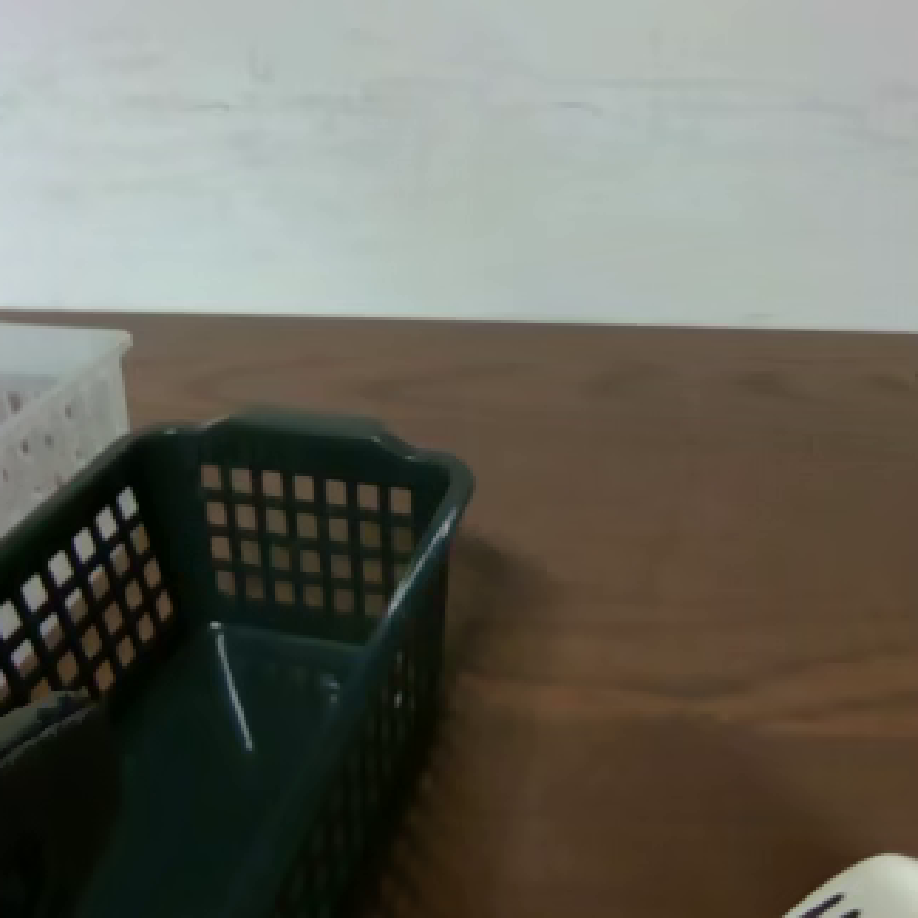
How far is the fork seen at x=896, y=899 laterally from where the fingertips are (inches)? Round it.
4 in to the right

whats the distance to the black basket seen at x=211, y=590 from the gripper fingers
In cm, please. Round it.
~28 cm

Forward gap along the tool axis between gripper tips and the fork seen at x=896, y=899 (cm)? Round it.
~11 cm

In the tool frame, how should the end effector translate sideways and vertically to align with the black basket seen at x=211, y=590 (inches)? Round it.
5 in to the left and 5 in down

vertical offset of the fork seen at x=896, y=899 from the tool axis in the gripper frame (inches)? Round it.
6 in down

